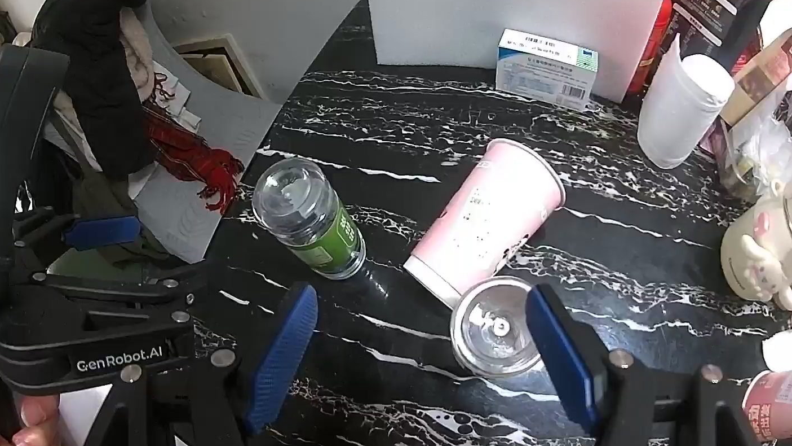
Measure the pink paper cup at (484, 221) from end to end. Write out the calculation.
Physical size ≈ 13.8 cm
Endpoints: (427, 288), (540, 157)
Size in pixels = √((540 − 427)² + (288 − 157)²) = 173 px
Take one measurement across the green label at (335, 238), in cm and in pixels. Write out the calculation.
Physical size ≈ 5.2 cm
Endpoints: (308, 265), (353, 222)
Size in pixels = √((353 − 308)² + (265 − 222)²) = 62 px
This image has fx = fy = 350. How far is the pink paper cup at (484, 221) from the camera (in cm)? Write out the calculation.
Depth = focal length × physical size / size in pixels = 350 × 13.8 / 173 = 27.9 cm
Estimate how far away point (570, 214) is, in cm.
33.2
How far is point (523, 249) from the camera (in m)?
0.32
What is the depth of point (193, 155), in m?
0.76
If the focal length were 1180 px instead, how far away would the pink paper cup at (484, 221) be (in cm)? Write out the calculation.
Depth = focal length × physical size / size in pixels = 1180 × 13.8 / 173 = 94.1 cm
